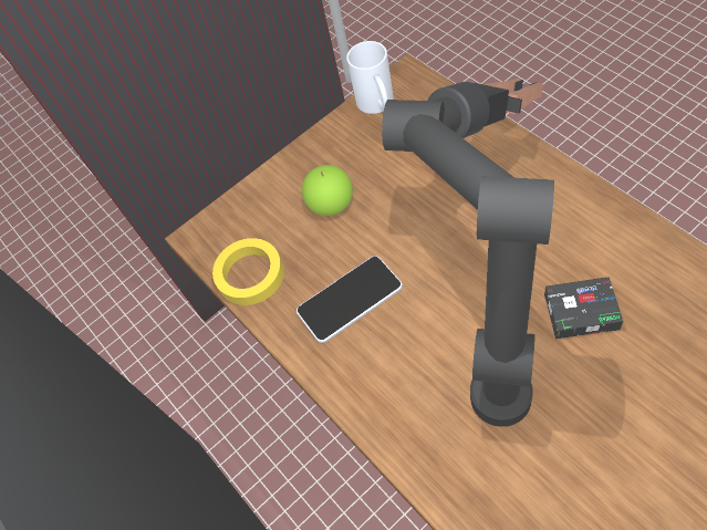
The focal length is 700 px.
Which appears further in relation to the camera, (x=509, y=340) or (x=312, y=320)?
(x=312, y=320)

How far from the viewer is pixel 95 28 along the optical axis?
1.16 metres

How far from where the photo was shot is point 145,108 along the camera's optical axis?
1.32m

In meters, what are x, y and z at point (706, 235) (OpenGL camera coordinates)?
(0.894, 0.075, -1.756)

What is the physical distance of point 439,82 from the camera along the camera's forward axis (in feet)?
4.09

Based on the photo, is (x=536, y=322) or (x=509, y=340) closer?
(x=509, y=340)

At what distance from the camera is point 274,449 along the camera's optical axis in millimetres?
1639

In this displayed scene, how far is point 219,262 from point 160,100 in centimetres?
42.4

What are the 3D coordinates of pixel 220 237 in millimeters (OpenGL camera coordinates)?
(-217, 45, -1143)

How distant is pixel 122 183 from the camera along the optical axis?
1.39 m

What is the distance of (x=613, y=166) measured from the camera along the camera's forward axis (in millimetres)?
1910

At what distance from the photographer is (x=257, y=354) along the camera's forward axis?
1779 mm

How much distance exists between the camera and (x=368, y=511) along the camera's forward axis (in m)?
1.53

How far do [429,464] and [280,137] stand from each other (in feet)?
3.11

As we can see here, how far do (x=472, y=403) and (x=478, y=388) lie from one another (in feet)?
0.07

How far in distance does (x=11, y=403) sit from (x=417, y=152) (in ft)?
1.59

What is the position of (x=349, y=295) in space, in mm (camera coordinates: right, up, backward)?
(-6, -46, -1038)

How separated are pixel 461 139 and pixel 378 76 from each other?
447 mm

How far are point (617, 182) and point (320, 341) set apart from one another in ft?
3.96

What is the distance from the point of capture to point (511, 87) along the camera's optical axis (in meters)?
1.03
